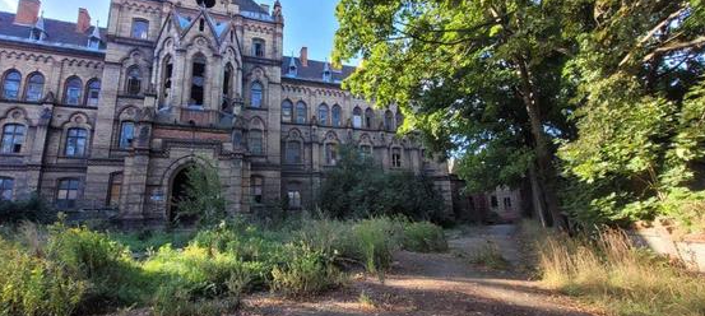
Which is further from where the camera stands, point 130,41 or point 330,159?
point 330,159

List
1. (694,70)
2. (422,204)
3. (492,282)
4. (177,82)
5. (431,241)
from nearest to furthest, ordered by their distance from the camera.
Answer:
(492,282), (694,70), (431,241), (177,82), (422,204)

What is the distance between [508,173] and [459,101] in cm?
316

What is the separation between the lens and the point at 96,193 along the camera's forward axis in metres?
22.1

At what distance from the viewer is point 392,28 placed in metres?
8.21

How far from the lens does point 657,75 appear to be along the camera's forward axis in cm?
911

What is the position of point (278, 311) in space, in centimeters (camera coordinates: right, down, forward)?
(-107, 221, 538)

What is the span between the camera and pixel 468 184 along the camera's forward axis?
14.4 metres

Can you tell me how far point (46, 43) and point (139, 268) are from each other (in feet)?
87.4

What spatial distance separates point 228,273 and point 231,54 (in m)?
21.9

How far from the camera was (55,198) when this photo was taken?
75.2 ft

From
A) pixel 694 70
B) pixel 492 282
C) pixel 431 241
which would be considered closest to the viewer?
pixel 492 282

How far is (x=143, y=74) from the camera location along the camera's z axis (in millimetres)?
25037

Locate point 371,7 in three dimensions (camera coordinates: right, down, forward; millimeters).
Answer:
(387, -3113, 7538)

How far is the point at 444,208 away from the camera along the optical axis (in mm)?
29978

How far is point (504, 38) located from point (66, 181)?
88.8ft

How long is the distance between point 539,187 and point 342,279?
9891 mm

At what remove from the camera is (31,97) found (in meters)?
24.3

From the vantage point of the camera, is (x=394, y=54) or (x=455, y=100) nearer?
(x=394, y=54)

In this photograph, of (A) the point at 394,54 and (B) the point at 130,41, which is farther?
(B) the point at 130,41

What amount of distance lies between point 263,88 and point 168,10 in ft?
28.2

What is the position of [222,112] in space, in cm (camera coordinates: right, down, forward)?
(-856, -298, 2391)

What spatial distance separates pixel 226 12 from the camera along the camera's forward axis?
28.2 m
